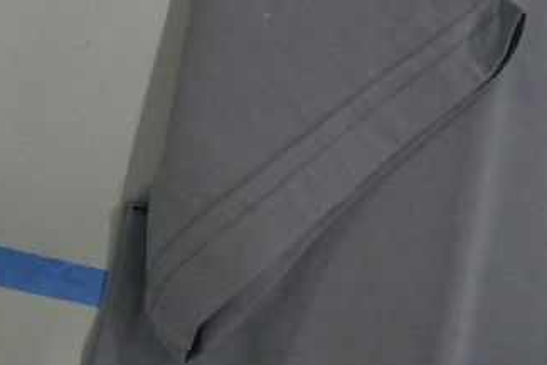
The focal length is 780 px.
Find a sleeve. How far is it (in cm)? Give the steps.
Pixel: (349, 24)
Edges: (181, 55), (457, 110)
Size in pixels = sqrt((457 - 181)^2 + (110 - 55)^2) = 281 px
True size: about 9.4 cm
Depth = focal length * true size / size in pixels = 780 * 9.4 / 281 = 26.1 cm
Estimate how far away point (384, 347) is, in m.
0.24
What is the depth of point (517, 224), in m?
0.27
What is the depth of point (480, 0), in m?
0.28
